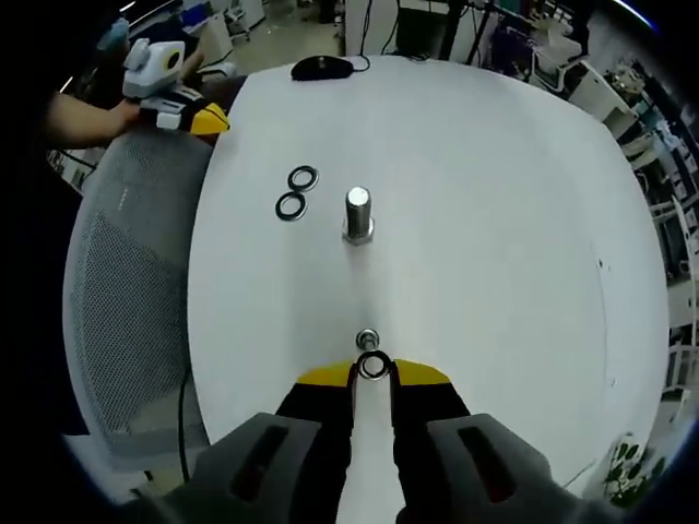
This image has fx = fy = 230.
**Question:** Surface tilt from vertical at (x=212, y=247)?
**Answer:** 90°

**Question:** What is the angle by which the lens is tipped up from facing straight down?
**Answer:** 16°

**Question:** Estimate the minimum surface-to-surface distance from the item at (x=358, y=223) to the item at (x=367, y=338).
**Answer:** 7.8 cm

